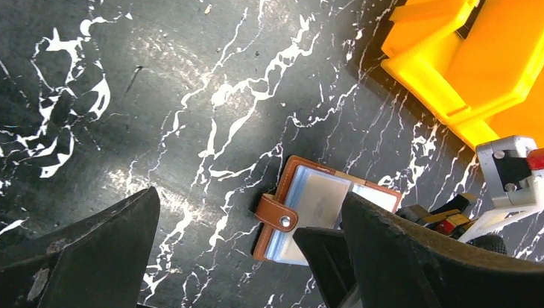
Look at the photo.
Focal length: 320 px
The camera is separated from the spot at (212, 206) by 27 centimeters.
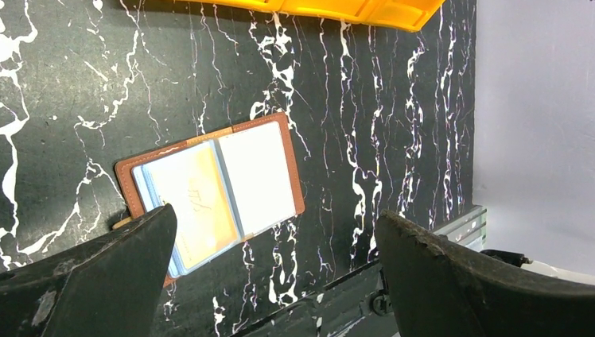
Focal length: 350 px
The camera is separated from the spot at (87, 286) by 8 centimeters.
